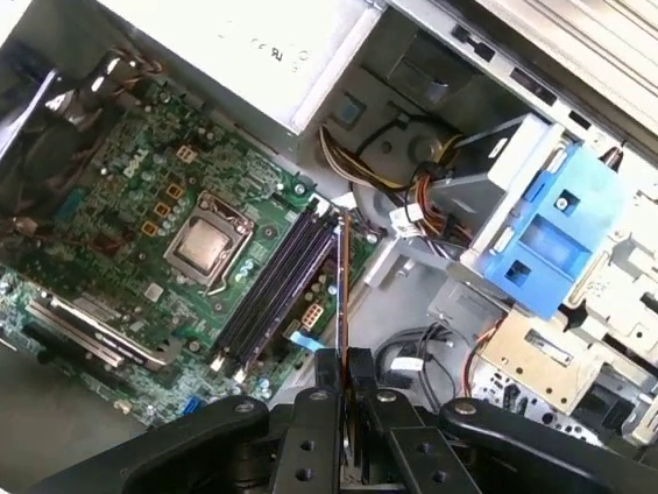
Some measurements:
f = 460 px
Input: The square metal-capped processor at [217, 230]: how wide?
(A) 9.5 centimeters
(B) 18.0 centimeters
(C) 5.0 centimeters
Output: C
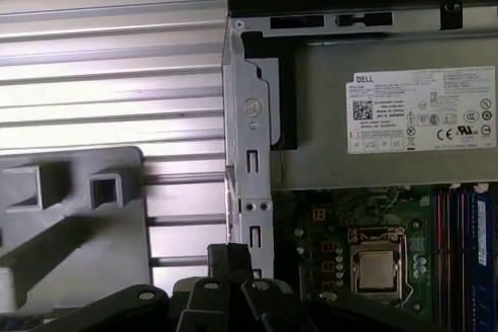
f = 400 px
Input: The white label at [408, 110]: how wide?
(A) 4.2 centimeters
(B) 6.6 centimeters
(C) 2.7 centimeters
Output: A
